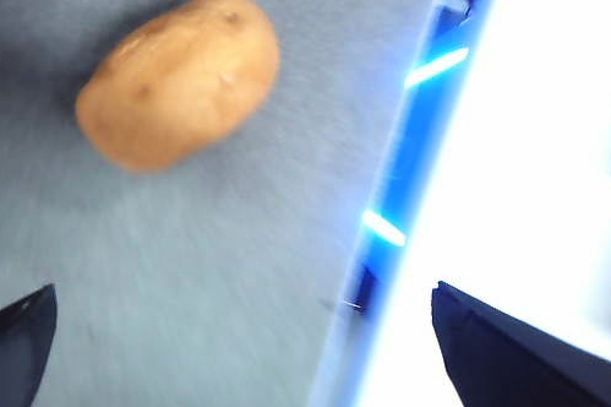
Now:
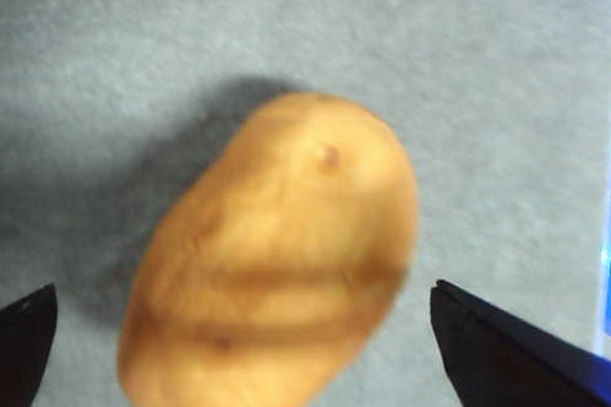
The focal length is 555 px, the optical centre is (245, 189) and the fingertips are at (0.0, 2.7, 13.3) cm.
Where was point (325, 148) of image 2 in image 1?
[231, 13]
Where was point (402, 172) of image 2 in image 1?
[270, 39]
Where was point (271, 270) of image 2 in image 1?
[184, 56]
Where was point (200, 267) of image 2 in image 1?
[145, 46]
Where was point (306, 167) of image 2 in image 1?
[218, 15]
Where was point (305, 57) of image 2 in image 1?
out of view
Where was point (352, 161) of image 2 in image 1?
[243, 22]
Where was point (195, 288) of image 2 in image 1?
[139, 56]
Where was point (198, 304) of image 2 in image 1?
[138, 64]
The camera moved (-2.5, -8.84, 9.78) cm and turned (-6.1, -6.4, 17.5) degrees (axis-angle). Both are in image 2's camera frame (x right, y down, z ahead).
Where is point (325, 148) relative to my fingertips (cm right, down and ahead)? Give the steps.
Match in image 1: (231, 13)
Lens distortion: small
Corrected for the turn = (231, 13) rotated by (6.1, 6.4, -17.5) degrees = (229, -50)
Parallax in y = -50 - 148 = -198 px
Pixels from centre = -50 - 189 = -239 px
Depth = (focal length * move down - pixels from centre * move ahead) / parallax = (555 * (-8.84) - (-239) * 9.78) / (-198) = (-4906.2 - (-2337.42)) / (-198) = -2568.78 / (-198) = 13.0 cm
Right of the camera = (x - centre x) * depth / focal length = (325 - 245) * 13.0 / 555 = 1.9 cm
Down from the camera = (y - centre y) * depth / focal length = (148 - 189) * 13.0 / 555 = -1.0 cm
Offset = (right, down, depth) - fingertips = (1.9, -1.0, 13.0) - (0.0, 2.7, 13.3) = (1.9, -3.7, -0.3) cm
Would closing now pinch that exact spot? no
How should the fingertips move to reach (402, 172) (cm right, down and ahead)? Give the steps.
Match in image 1: (270, 39)
Lens distortion: small
Corrected for the turn = (270, 39) rotated by (6.1, 6.4, -17.5) degrees = (276, -37)
Parallax in y = -37 - 172 = -209 px
Pixels from centre = -37 - 189 = -226 px
Depth = (focal length * move down - pixels from centre * move ahead) / parallax = (555 * (-8.84) - (-226) * 9.78) / (-209) = (-4906.2 - (-2210.28)) / (-209) = -2695.92 / (-209) = 12.9 cm
Right of the camera = (x - centre x) * depth / focal length = (402 - 245) * 12.9 / 555 = 3.6 cm
Down from the camera = (y - centre y) * depth / focal length = (172 - 189) * 12.9 / 555 = -0.4 cm
Offset = (right, down, depth) - fingertips = (3.6, -0.4, 12.9) - (0.0, 2.7, 13.3) = (3.6, -3.1, -0.4) cm
Would closing now pinch that exact spot? no
